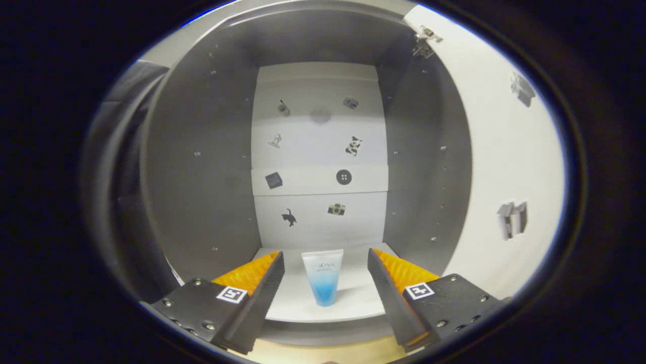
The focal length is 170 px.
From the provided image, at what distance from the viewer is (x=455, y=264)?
150mm

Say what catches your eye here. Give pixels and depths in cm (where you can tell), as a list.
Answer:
- cat (288,217): 41.9 cm
- button (343,177): 42.1 cm
- white cabinet door (504,151)
- small tube (323,277)

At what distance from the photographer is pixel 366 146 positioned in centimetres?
41.9

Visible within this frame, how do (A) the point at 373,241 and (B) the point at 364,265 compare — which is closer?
(B) the point at 364,265

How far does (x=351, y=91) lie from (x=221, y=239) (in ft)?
1.717

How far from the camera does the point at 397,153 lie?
1.191ft

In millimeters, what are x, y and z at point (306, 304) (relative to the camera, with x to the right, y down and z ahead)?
(-32, 211, 201)

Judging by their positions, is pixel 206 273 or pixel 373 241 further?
pixel 373 241

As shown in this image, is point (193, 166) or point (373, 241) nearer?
point (193, 166)

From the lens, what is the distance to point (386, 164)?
0.424m

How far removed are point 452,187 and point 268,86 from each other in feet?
1.739

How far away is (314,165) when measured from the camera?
16.38 inches

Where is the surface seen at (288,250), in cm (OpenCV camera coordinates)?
(-9.7, 18.3, 39.3)

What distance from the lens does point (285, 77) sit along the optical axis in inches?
15.09

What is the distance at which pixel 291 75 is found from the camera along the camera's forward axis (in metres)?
0.384

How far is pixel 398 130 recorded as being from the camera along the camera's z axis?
34.5 centimetres

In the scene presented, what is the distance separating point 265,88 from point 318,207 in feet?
1.396

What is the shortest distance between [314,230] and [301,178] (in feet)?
0.523
